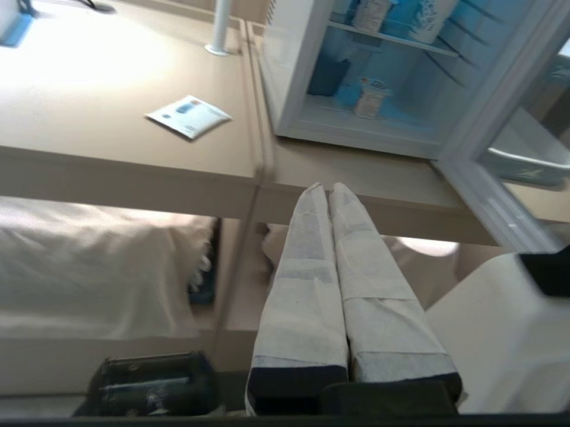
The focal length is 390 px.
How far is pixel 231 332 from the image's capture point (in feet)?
3.251

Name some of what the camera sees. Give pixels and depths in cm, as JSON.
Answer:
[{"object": "cup", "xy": [370, 99], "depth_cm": 74.8}, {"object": "fridge", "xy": [285, 66], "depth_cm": 68.5}]

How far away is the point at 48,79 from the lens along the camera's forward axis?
26.84 inches

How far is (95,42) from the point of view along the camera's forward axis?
83.0cm

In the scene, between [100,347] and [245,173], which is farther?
[100,347]

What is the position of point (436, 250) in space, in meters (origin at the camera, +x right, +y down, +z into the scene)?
(0.405, 0.100, 1.020)

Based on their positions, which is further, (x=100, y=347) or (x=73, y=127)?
(x=100, y=347)

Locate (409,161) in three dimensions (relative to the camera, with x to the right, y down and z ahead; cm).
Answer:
(26.5, -11.0, 81.4)

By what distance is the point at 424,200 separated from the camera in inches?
28.63

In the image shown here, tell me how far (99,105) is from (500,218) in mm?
715

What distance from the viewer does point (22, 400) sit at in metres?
1.085

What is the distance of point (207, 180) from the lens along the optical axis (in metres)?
0.622

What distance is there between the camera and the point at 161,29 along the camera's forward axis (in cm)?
97.6

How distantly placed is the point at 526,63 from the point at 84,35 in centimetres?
86.5

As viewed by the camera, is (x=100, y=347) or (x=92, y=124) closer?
(x=92, y=124)

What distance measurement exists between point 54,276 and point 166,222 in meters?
0.271

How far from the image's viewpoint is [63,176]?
0.580m

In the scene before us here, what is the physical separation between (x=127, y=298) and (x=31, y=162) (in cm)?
44.2
